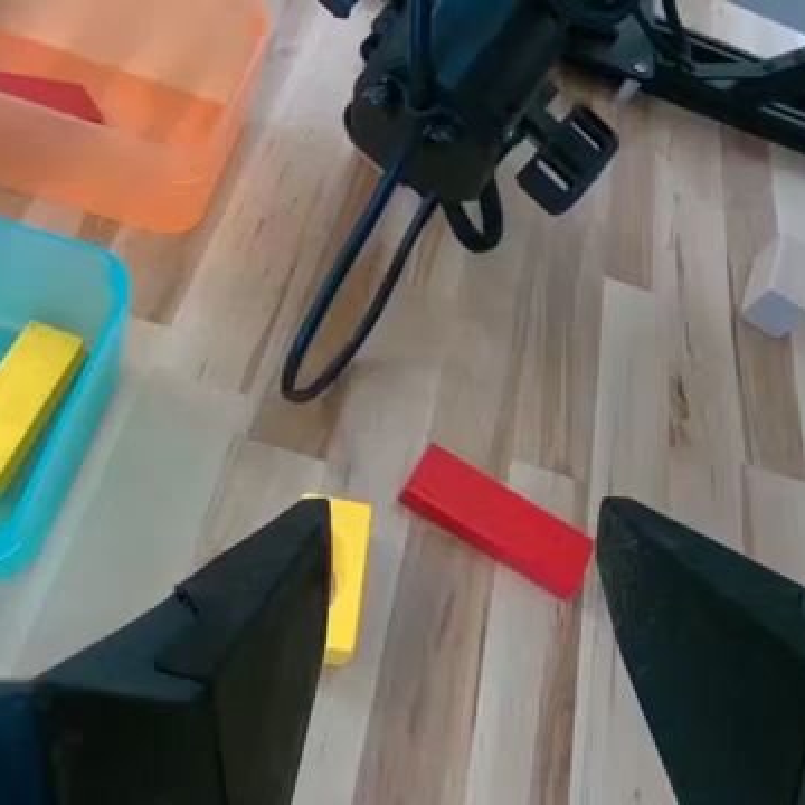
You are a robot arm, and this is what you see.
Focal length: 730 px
- true length of the red bar at pixel column 452, row 493: 0.09 metres
- the red bar at pixel column 452, row 493 breadth: 0.03 metres
- more distant: the orange bin or the red bar at pixel column 452, row 493: the orange bin
